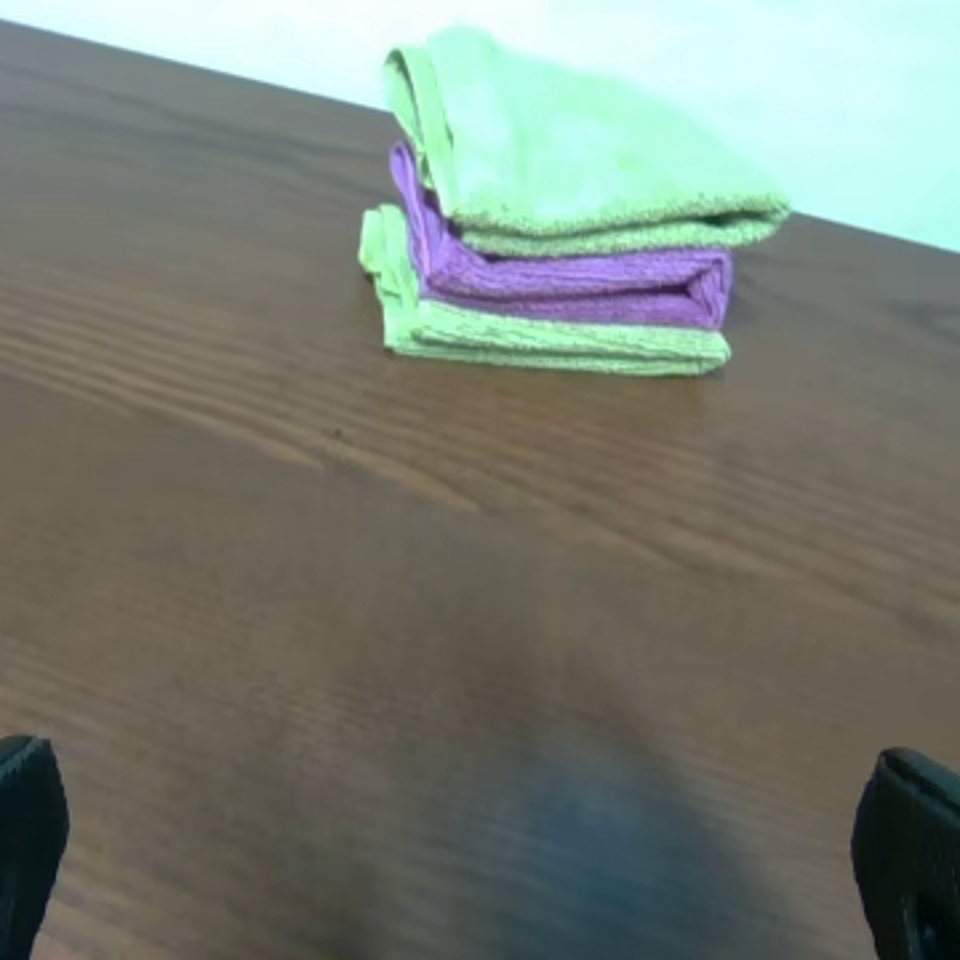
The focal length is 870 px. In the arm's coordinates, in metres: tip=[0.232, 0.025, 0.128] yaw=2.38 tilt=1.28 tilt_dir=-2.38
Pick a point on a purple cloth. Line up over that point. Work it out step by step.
Purple cloth: at (569, 276)
Where the gripper would land: below the image
Offset right in the image ≈ 0.062 m
Offset up in the image ≈ 0.281 m
Image right, in the arm's axes = (cos(yaw), sin(yaw)) = (cos(2.38), sin(2.38)) = (-0.724, 0.690)
Image up, in the arm's axes = (-sin(yaw), cos(yaw)) = (-0.690, -0.724)
Move = offset right · image right + offset up · image up = 0.062 · (-0.724, 0.690) + 0.281 · (-0.690, -0.724) = (-0.239, -0.161) m
Target = tip + move = (0.232, 0.025) + (-0.239, -0.161) = (-0.007, -0.136) m
Distance to move = √((-0.239)² + (-0.161)²) = 0.288 m
Already lined up (within 0.02 m)? 0.288 ≥ 0.02, so no
